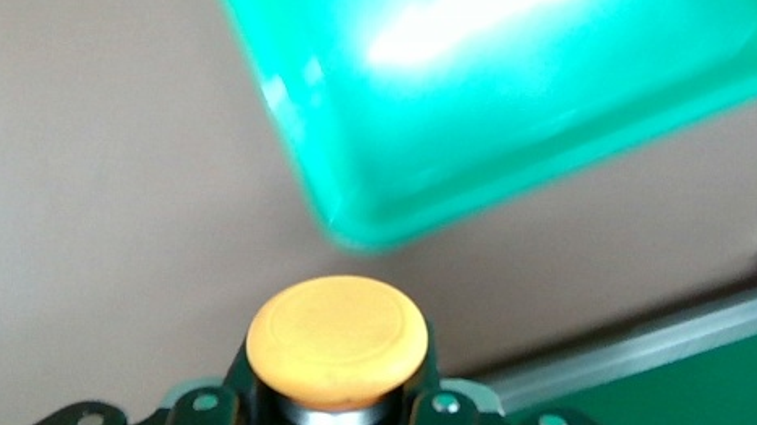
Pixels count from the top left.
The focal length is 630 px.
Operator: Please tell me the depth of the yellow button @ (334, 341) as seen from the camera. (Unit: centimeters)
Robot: Estimated at 12.8cm.
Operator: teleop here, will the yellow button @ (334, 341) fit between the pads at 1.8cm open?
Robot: Nope
